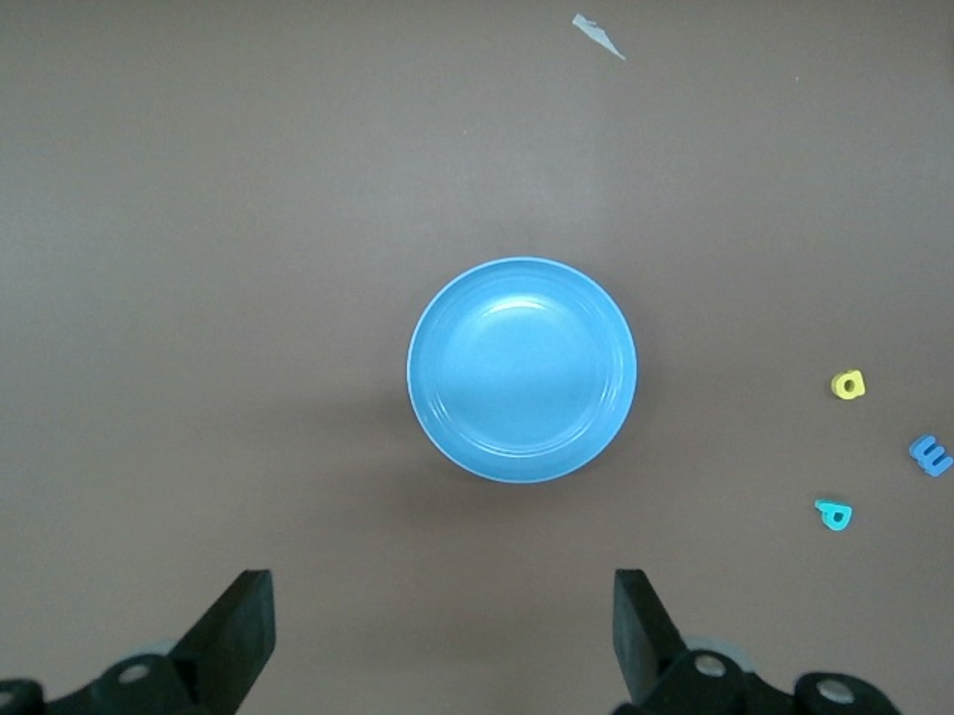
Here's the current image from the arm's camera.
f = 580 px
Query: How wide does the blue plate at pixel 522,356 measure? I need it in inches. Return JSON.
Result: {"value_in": 7.8}
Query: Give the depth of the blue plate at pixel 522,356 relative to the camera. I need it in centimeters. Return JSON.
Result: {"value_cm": 51.4}
